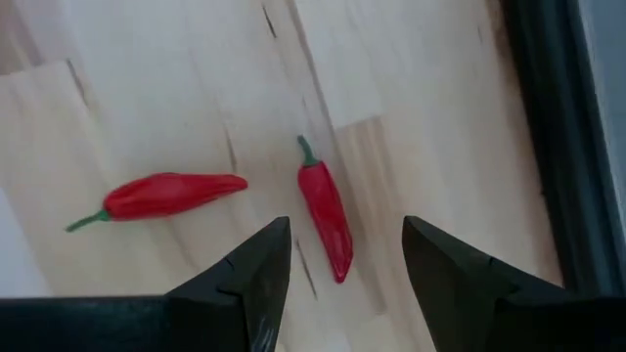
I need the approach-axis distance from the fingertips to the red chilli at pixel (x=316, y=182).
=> 29 millimeters
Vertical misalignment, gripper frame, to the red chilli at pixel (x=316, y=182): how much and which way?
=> up by 7 millimeters
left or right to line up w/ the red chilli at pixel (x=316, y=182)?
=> left
